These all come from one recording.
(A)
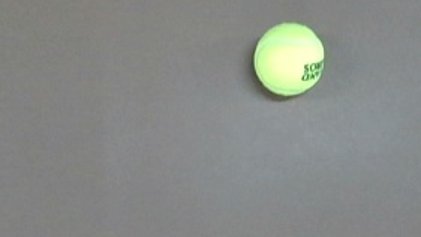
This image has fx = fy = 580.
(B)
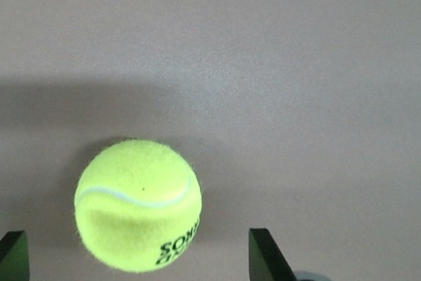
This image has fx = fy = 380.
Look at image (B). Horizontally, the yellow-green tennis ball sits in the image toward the left.
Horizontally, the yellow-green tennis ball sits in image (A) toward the right.
